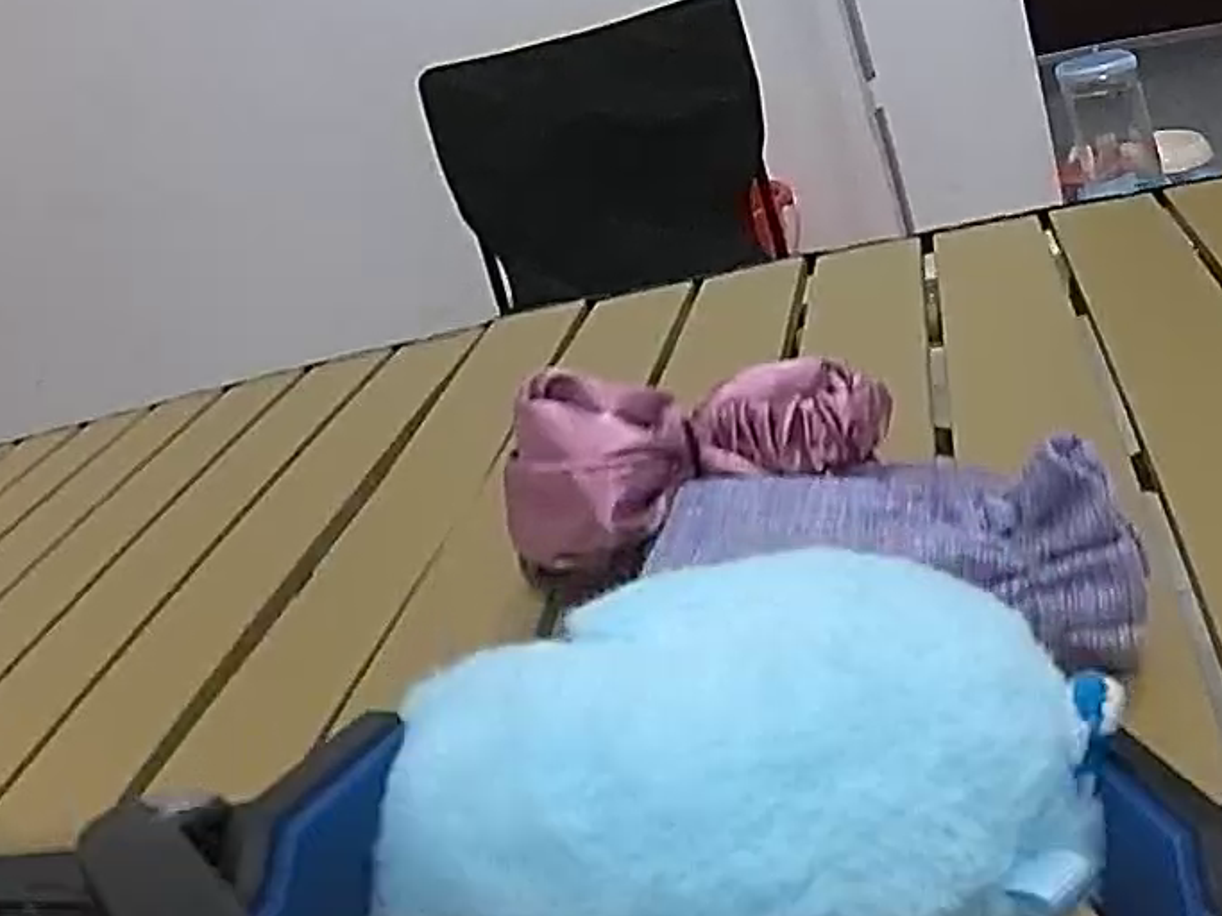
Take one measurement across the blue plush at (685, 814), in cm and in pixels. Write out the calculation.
Actual span ≈ 6.5 cm
Edges: (383, 814), (1097, 814)
Span in the image = 1097 − 383 = 714 px
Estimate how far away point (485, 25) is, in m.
1.790
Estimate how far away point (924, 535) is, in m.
0.302
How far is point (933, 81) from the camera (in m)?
1.754
